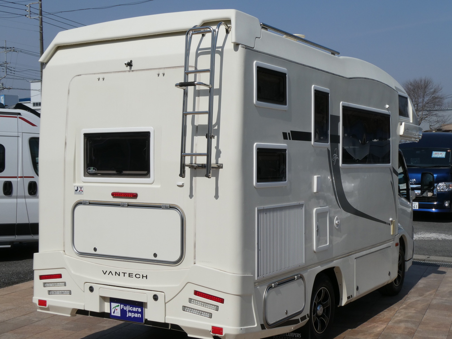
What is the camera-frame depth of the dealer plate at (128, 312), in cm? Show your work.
Opposite edges: (109, 307), (143, 313)
Real span across the line of sight ≈ 26.3 cm
Apparent span = sqrt((143 - 109)^2 + (313 - 307)^2) = 35 px
Focal length ≈ 650 px
Depth = focal length * real span / apparent span = 650 * 26.3 / 35 = 488.4 cm
